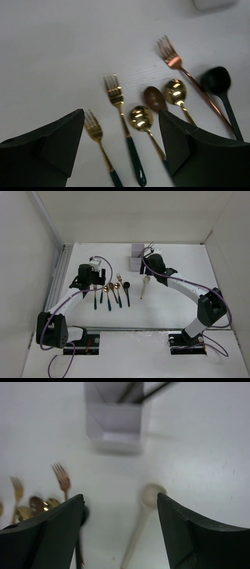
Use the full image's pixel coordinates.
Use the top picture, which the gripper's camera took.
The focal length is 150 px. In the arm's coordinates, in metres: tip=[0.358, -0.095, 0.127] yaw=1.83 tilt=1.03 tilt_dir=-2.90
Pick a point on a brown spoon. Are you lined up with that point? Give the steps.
Brown spoon: at (153, 97)
Spot straight below the gripper: (120, 114)
Gap right in the picture ≈ 0.054 m
Gap up in the picture ≈ 0.026 m
Picture right, in the arm's axes = (cos(yaw), sin(yaw)) = (cos(1.83), sin(1.83)) = (-0.256, 0.967)
Picture up, in the arm's axes = (-sin(yaw), cos(yaw)) = (-0.967, -0.256)
Move = gap right × picture right + gap up × picture up = 0.054 × (-0.256, 0.967) + 0.026 × (-0.967, -0.256) = (-0.039, 0.046) m
New position = tip + move = (0.358, -0.095) + (-0.039, 0.046) = (0.319, -0.049) m
Distance to move = √((-0.039)² + 0.046²) = 0.060 m
Lined up (within 0.02 m)? 0.060 ≥ 0.02, so no
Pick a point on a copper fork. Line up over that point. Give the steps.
Copper fork: at (171, 58)
Spot straight below the gripper: (120, 114)
Gap right in the picture ≈ 0.089 m
Gap up in the picture ≈ 0.098 m
Picture right, in the arm's axes = (cos(yaw), sin(yaw)) = (cos(1.83), sin(1.83)) = (-0.256, 0.967)
Picture up, in the arm's axes = (-sin(yaw), cos(yaw)) = (-0.967, -0.256)
Move = gap right × picture right + gap up × picture up = 0.089 × (-0.256, 0.967) + 0.098 × (-0.967, -0.256) = (-0.118, 0.061) m
New position = tip + move = (0.358, -0.095) + (-0.118, 0.061) = (0.240, -0.034) m
Distance to move = √((-0.118)² + 0.061²) = 0.133 m
Lined up to begin with (within 0.02 m)? 0.133 ≥ 0.02, so no
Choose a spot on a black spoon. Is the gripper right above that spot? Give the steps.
Black spoon: at (215, 80)
Spot straight below the gripper: (120, 114)
Gap right in the picture ≈ 0.158 m
Gap up in the picture ≈ 0.054 m
Picture right, in the arm's axes = (cos(yaw), sin(yaw)) = (cos(1.83), sin(1.83)) = (-0.256, 0.967)
Picture up, in the arm's axes = (-sin(yaw), cos(yaw)) = (-0.967, -0.256)
Move = gap right × picture right + gap up × picture up = 0.158 × (-0.256, 0.967) + 0.054 × (-0.967, -0.256) = (-0.093, 0.139) m
New position = tip + move = (0.358, -0.095) + (-0.093, 0.139) = (0.265, 0.044) m
Distance to move = √((-0.093)² + 0.139²) = 0.167 m
Lined up (within 0.02 m)? 0.167 ≥ 0.02, so no
